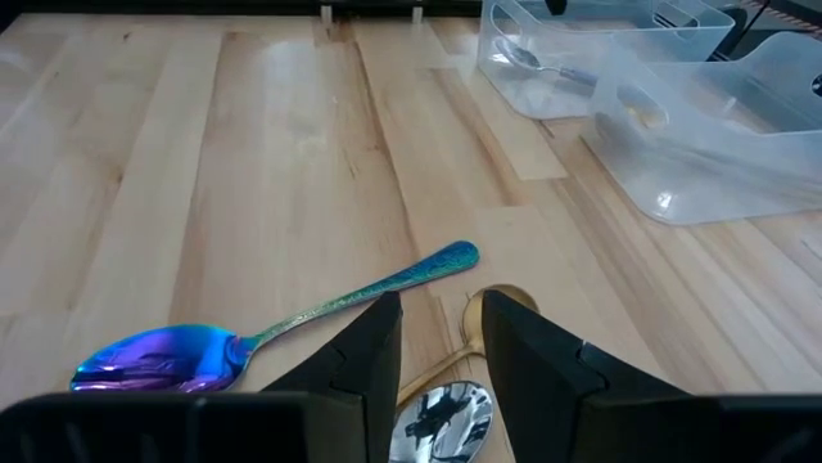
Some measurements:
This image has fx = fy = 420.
If things can only be pushed leftward in the camera's view, which of the silver spoon at [443, 422] or the iridescent spoon at [184, 358] should be pushed to widen the gap between them? Answer in JSON.
Answer: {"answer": "the iridescent spoon"}
A speaker who always confuses left and right asks for 'the left one' of the silver spoon at [443, 422] and the iridescent spoon at [184, 358] in this picture. Which do they actually want, the silver spoon at [443, 422] or the iridescent spoon at [184, 358]? Answer in JSON.
Answer: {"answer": "the silver spoon"}
